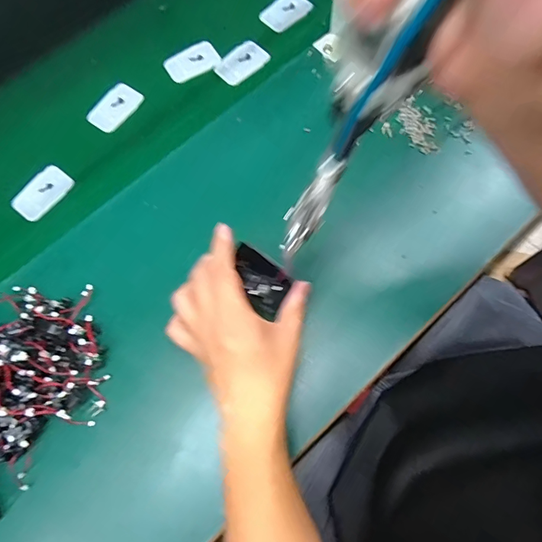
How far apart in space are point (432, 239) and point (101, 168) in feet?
1.389

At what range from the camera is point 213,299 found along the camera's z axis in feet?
1.158

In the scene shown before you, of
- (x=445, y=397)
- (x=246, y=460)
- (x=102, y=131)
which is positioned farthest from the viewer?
(x=102, y=131)

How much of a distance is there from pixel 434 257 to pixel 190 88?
1.256ft

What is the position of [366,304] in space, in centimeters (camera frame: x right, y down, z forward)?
(13.4, 4.7, 58.0)

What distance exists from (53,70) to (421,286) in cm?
55.8

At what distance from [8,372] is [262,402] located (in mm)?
249

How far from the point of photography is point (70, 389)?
0.398m

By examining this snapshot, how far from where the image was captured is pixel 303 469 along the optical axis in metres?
0.518

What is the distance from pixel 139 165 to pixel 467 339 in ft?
1.538

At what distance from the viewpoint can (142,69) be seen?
54.4 centimetres

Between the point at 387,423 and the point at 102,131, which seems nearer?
the point at 387,423

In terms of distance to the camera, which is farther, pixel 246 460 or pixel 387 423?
pixel 387 423

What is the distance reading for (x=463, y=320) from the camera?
0.534 m

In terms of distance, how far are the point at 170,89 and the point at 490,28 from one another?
1.503ft

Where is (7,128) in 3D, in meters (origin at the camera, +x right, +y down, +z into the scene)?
(-0.328, -0.178, 0.514)

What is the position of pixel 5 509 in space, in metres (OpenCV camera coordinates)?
(-0.249, 0.224, 0.388)

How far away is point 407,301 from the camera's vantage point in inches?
22.10

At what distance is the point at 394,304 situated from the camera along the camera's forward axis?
0.569 metres

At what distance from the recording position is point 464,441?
1.096 feet

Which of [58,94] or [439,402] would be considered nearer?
[439,402]

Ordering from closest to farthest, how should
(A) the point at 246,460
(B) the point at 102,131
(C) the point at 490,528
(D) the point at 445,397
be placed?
(C) the point at 490,528 → (A) the point at 246,460 → (D) the point at 445,397 → (B) the point at 102,131

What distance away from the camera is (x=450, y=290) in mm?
535
